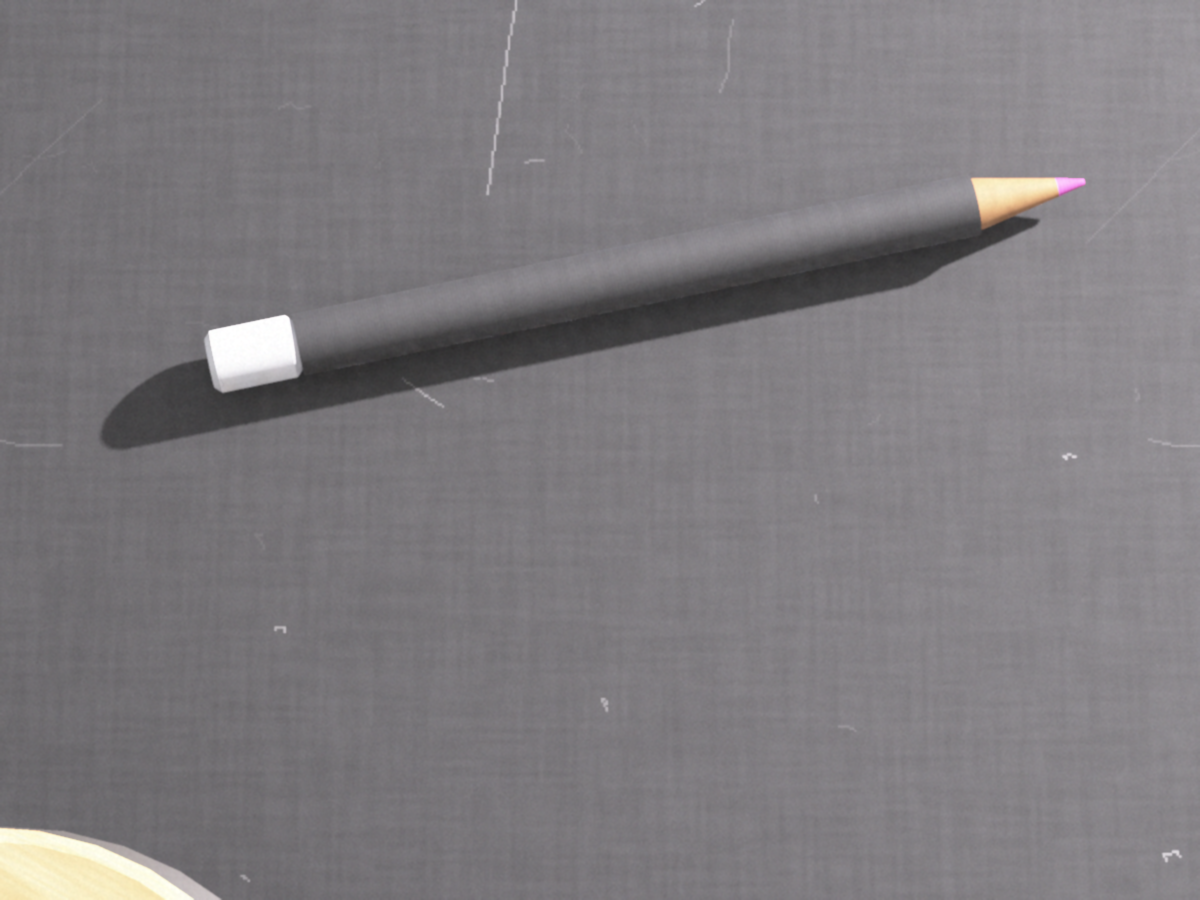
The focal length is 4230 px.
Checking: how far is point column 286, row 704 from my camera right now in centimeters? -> around 63.2 centimetres
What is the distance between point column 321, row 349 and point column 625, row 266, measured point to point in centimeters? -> around 4.8 centimetres
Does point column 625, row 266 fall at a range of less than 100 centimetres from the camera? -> yes
